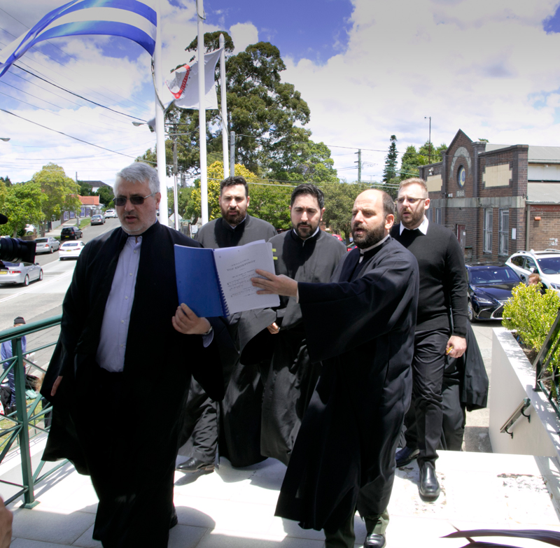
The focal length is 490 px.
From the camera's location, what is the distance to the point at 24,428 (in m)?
3.00

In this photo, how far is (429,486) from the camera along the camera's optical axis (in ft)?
10.3

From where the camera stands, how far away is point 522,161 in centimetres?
2386

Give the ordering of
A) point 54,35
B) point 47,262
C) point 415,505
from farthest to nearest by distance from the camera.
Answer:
point 47,262 → point 54,35 → point 415,505

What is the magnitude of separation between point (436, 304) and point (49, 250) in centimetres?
4463

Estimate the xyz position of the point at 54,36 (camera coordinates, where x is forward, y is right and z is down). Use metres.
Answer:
(6.48, -3.00, -3.15)

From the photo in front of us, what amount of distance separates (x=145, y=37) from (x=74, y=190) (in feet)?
210

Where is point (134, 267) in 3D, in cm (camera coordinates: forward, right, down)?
(241, -72, -3)

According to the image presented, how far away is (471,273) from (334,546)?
42.5 feet

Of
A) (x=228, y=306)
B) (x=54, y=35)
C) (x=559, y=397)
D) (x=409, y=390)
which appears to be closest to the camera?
(x=228, y=306)

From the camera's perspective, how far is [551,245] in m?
23.0

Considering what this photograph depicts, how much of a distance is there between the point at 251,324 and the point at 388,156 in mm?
75170

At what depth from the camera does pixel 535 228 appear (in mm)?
23344

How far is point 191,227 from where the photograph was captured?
35781 millimetres

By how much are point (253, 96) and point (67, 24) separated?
114ft

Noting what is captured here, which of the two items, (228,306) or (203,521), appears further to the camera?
(203,521)

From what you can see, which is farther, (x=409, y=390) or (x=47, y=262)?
(x=47, y=262)

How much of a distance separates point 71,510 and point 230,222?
7.58 feet

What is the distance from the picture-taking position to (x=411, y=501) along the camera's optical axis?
124 inches

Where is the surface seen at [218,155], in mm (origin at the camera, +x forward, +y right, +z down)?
(40625, -5098, -9846)

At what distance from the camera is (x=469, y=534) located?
121 cm

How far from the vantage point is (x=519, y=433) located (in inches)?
197

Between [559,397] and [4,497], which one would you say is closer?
[4,497]
